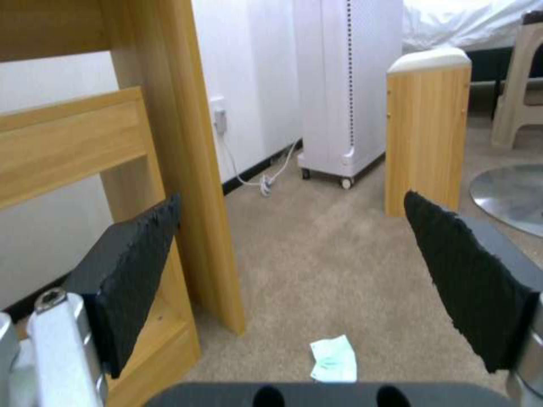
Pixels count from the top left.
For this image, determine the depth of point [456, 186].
923 mm.

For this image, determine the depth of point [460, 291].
90 mm.

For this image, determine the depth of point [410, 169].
979 mm.

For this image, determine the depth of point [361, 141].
1289 mm.

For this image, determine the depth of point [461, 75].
827 mm.

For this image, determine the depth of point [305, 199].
1316 mm.

